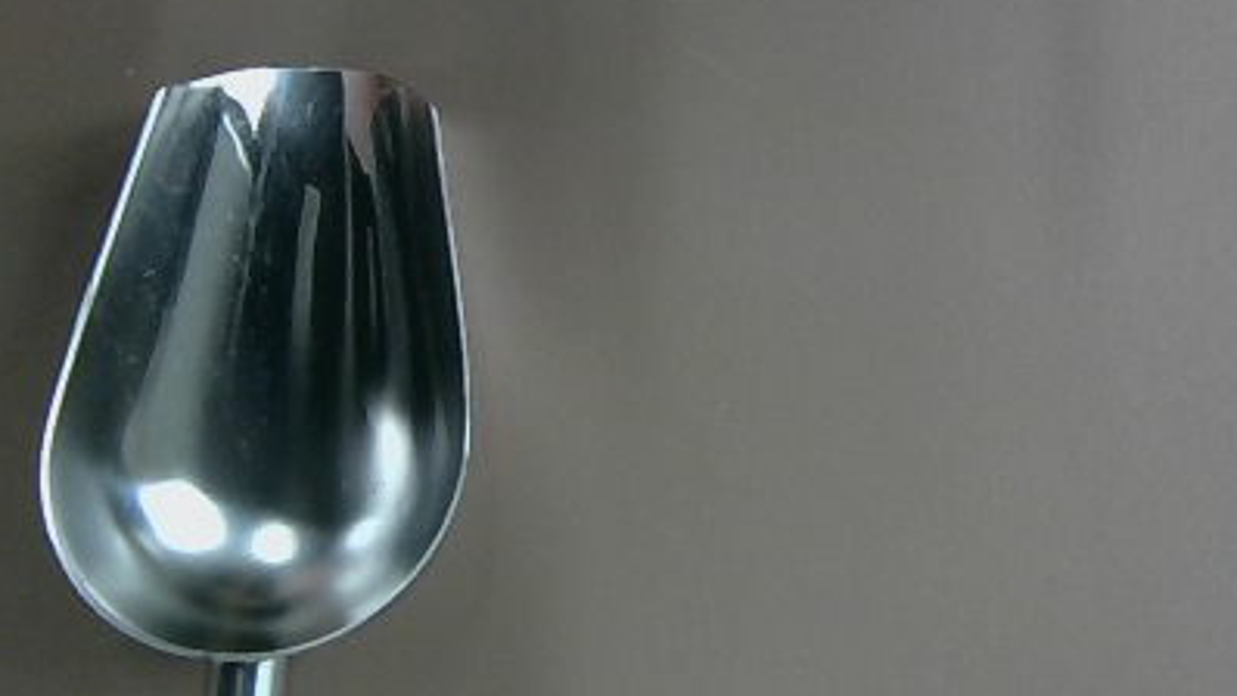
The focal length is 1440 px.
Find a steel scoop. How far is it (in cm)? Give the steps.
Pixel: (259, 433)
Edges: (37, 475), (406, 587)
Apparent span = sqrt((406 - 37)**2 + (587 - 475)**2) = 386 px
Real span ~ 9.0 cm
Distance from the camera = focal length * real span / apparent span = 1440 * 9.0 / 386 = 33.6 cm
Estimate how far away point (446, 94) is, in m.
0.383
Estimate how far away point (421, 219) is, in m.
0.368
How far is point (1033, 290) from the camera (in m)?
0.389
